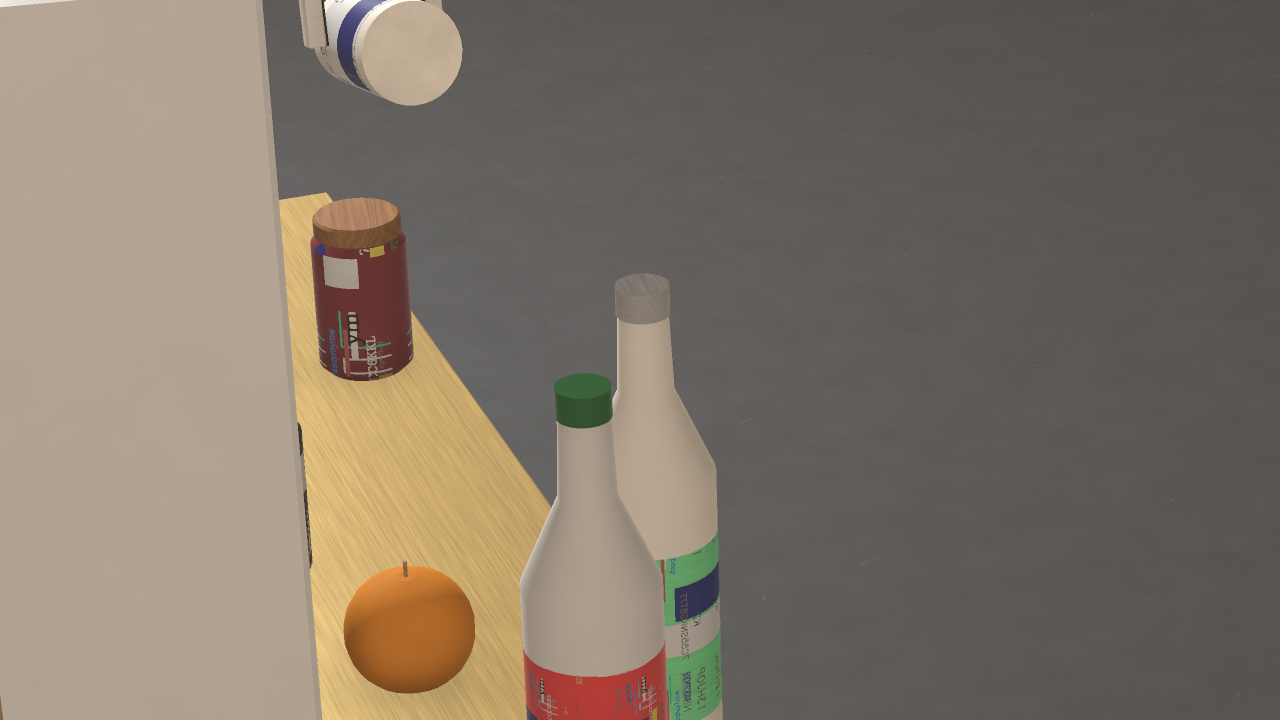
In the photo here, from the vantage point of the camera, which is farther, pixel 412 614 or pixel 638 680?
pixel 412 614

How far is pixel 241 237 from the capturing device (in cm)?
182.6

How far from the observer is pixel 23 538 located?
187.6 centimetres

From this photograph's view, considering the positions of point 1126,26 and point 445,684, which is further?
point 1126,26

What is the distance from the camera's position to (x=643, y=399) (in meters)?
1.925

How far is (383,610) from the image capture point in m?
2.076

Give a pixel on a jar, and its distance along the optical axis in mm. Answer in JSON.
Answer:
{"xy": [361, 289], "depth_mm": 2468}

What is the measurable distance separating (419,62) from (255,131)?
11.84 inches

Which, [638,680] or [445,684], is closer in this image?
[638,680]

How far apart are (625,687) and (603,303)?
2.223m

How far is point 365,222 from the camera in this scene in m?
2.466

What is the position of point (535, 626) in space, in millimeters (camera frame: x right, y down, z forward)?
(-55, 140, 1836)

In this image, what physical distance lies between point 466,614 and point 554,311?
1.950m

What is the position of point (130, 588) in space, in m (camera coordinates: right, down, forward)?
(-0.277, 0.124, 1.901)

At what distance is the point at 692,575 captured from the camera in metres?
1.957

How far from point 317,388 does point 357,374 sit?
3.0cm

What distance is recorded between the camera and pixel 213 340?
1.848m

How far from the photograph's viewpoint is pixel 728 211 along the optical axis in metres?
4.281
